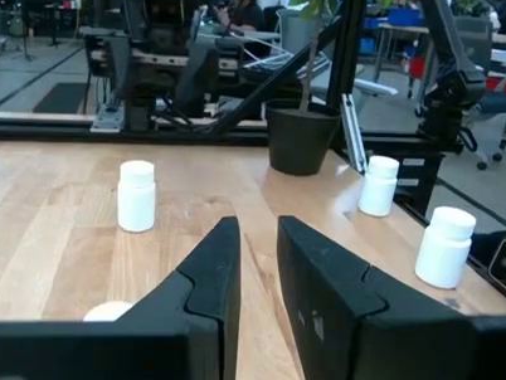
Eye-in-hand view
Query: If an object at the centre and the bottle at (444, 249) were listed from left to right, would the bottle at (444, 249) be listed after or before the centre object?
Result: after
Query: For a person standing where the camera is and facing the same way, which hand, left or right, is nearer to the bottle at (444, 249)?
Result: right
